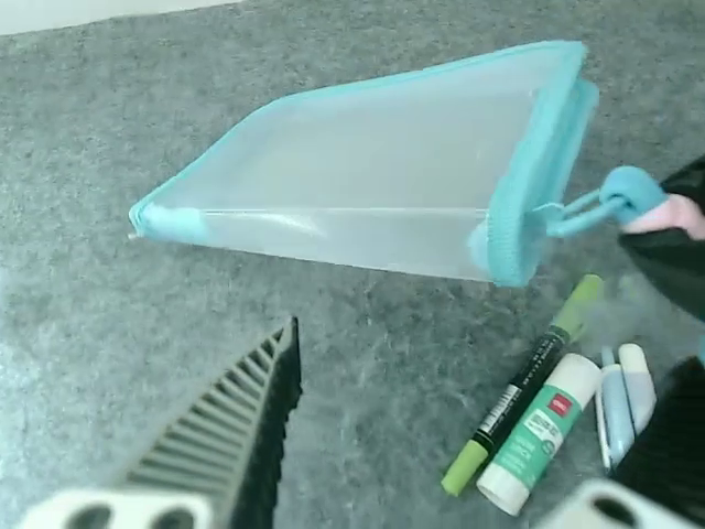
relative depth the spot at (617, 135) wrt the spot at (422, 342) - 36 mm
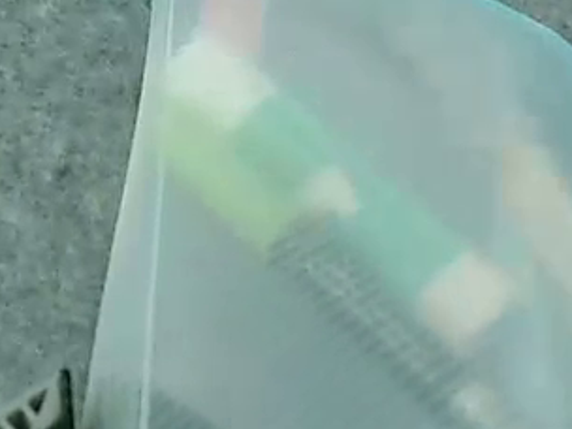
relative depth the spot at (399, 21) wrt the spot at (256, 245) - 48 mm
